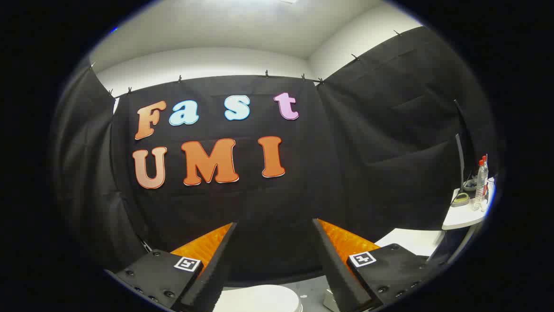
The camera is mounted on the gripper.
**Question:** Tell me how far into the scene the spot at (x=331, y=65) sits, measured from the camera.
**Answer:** I'd say 2153 mm.

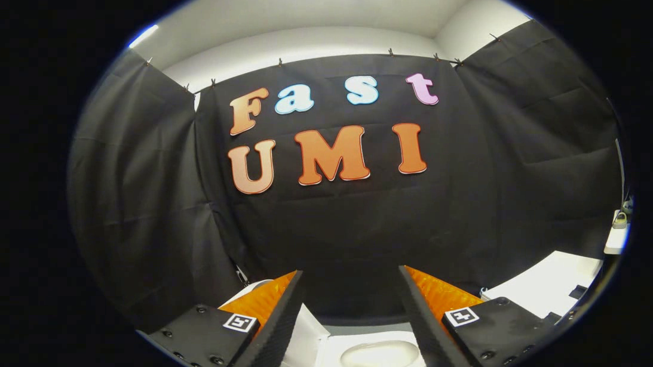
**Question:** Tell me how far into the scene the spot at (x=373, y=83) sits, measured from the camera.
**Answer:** I'd say 1155 mm.

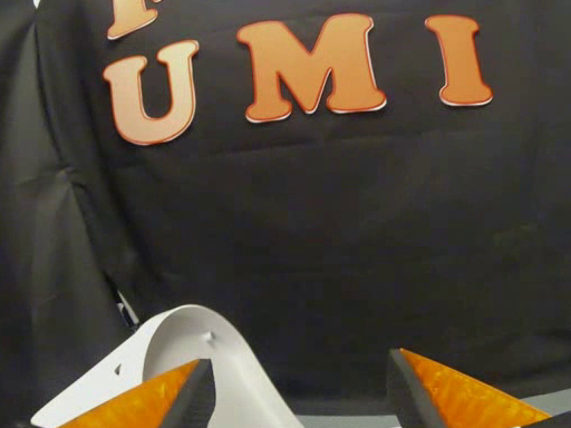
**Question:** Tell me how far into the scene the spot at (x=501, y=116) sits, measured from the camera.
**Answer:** I'd say 918 mm.

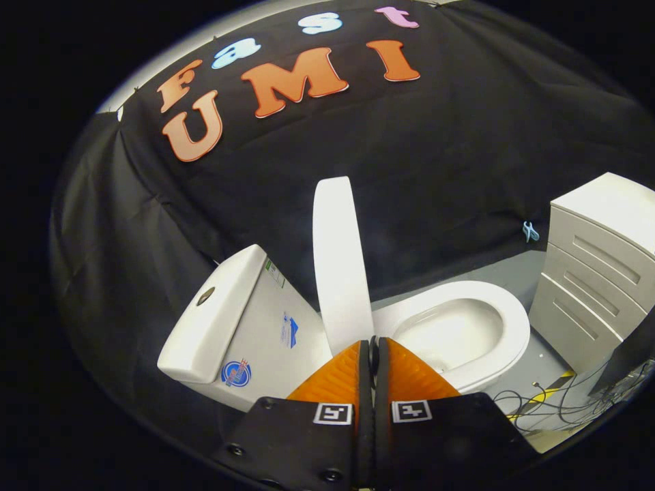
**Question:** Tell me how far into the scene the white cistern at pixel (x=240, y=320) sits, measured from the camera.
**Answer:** I'd say 302 mm.

